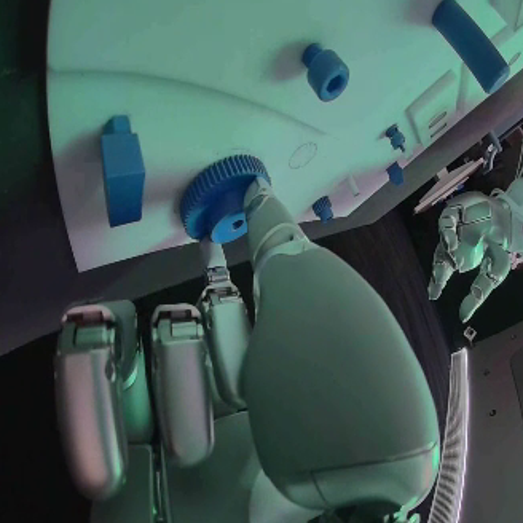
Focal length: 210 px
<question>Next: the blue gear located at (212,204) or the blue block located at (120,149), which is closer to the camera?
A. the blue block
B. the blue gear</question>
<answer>A. the blue block</answer>
